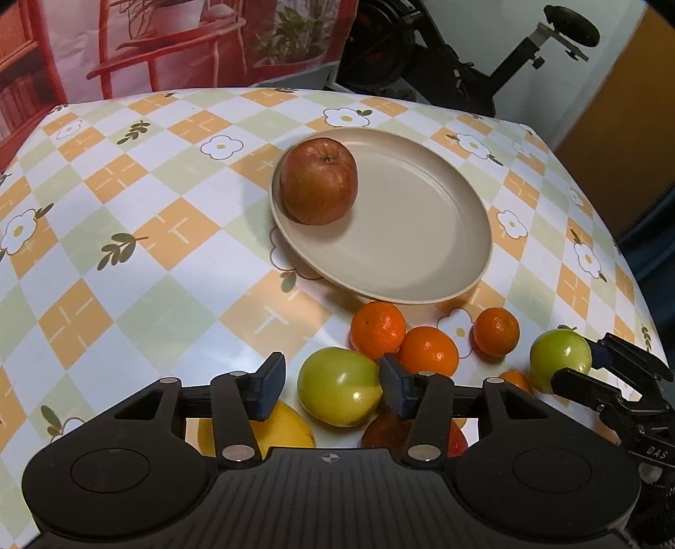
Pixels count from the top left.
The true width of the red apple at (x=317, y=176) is 6 cm.
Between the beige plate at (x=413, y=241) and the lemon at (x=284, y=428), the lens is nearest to the lemon.
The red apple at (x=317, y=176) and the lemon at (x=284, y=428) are 16 cm apart.
